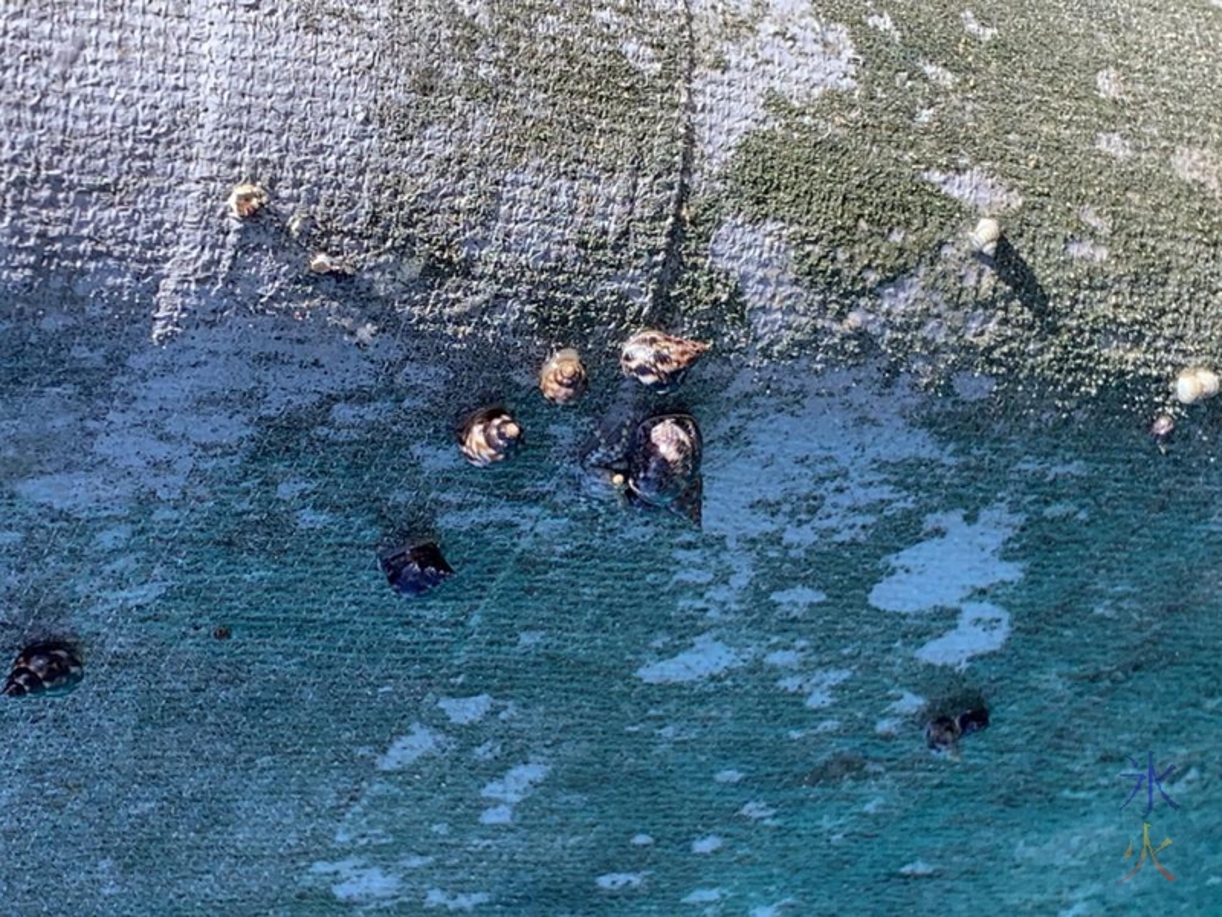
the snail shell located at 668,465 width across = 1.2 cm
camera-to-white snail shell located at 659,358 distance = 25.6 cm
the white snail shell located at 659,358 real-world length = 1.4 cm
